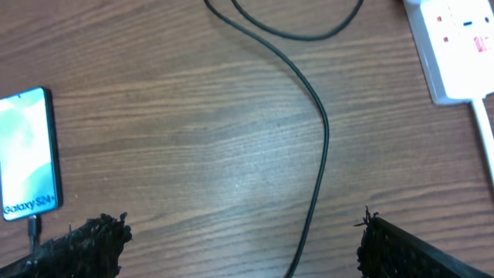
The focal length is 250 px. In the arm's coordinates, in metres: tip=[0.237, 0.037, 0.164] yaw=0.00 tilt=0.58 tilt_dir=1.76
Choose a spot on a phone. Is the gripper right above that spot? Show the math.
Phone: pixel (29, 168)
Where the gripper would land: (264, 193)
Gap right in the image ≈ -0.288 m
Gap up in the image ≈ 0.023 m
Image right, in the arm's axes = (cos(yaw), sin(yaw)) = (cos(0.00), sin(0.00)) = (1.000, 0.000)
Image up, in the arm's axes = (-sin(yaw), cos(yaw)) = (0.000, 1.000)
Move = gap right × image right + gap up × image up = -0.288 × (1.000, 0.000) + 0.023 × (0.000, 1.000) = (-0.288, 0.023) m
Target = tip + move = (0.237, 0.037) + (-0.288, 0.023) = (-0.051, 0.060) m
Distance to move = √((-0.288)² + 0.023²) = 0.289 m
Lined up (within 0.02 m)? 0.289 ≥ 0.02, so no
